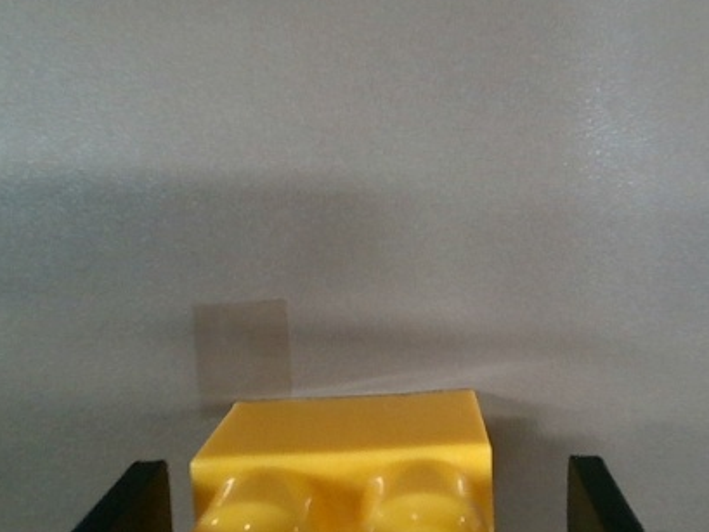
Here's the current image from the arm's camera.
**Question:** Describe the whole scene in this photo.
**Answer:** A shiny yellow toy brick with rounded studs sits at the bottom of the view on a plain grey surface. The dark tips of two gripper fingers show on either side of it. A faint square patch and soft shadows mark the otherwise bare surface.

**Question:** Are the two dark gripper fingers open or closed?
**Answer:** Open

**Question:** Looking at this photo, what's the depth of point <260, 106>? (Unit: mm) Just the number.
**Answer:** 172

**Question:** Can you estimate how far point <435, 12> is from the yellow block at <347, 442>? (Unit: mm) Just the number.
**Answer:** 107

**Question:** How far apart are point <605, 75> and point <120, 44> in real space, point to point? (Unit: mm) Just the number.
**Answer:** 125

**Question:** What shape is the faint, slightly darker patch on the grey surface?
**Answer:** Roughly square

